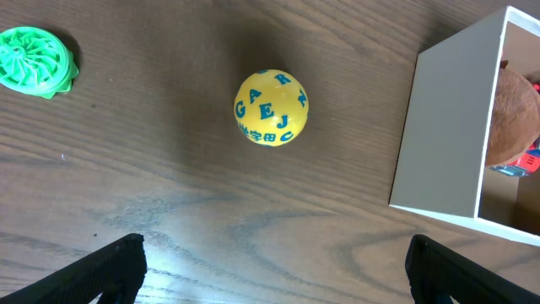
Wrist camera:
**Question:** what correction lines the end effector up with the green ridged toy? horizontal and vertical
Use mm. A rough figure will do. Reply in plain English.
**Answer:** That's 179 millimeters left and 38 millimeters up.

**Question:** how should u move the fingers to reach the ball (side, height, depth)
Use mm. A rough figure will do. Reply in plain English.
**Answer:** 0 millimeters right, 14 millimeters up and 138 millimeters forward, relative to the hand.

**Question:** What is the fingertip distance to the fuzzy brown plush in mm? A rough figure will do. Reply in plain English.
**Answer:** 290 millimeters in a straight line.

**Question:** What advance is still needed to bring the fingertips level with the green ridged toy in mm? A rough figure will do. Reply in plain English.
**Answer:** The green ridged toy: 144 millimeters.

